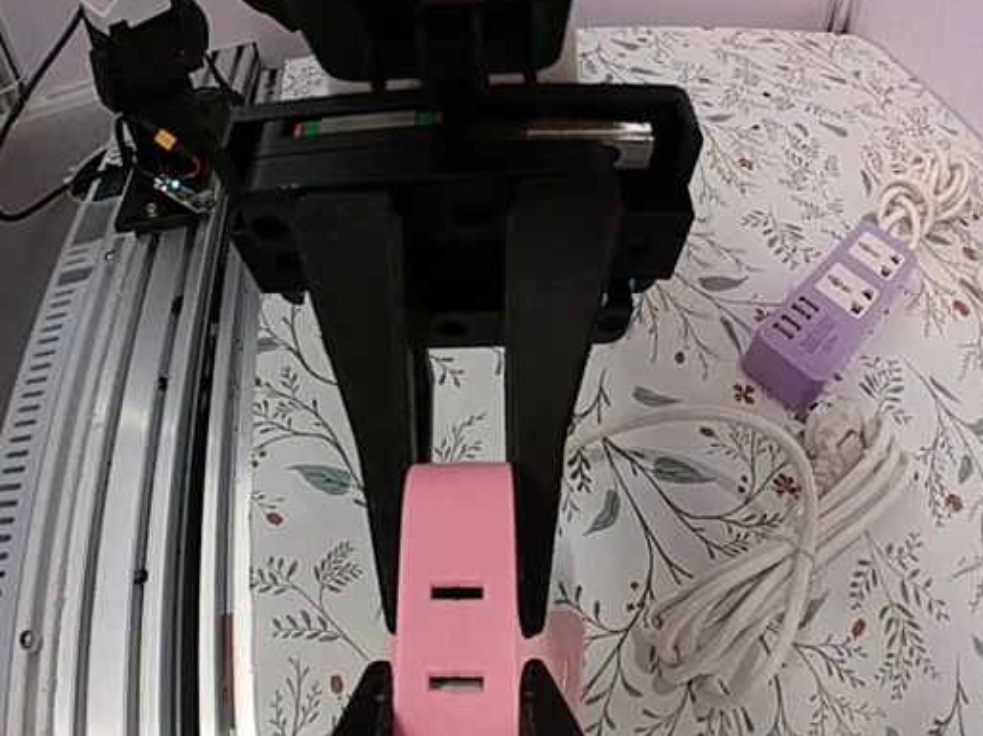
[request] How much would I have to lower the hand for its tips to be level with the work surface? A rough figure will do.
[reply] about 18cm
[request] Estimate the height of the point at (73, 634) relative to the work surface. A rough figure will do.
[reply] about 0cm
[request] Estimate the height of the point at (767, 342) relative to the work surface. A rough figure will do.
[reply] about 3cm
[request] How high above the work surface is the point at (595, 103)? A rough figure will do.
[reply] about 22cm
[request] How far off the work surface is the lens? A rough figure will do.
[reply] about 28cm
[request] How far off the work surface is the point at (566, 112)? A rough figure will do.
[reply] about 22cm
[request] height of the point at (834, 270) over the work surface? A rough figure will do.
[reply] about 3cm
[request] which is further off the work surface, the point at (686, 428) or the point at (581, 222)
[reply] the point at (581, 222)
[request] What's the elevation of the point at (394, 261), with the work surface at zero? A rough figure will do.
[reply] about 21cm
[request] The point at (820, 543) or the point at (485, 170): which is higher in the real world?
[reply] the point at (485, 170)
